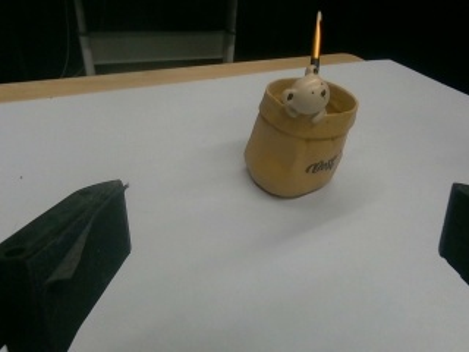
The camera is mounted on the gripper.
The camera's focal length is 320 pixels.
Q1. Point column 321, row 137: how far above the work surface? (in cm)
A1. About 6.1 cm

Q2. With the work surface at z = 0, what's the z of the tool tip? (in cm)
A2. About 10.2 cm

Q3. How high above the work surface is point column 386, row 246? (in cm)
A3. About 0.0 cm

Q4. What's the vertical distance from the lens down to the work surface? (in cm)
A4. About 17.7 cm

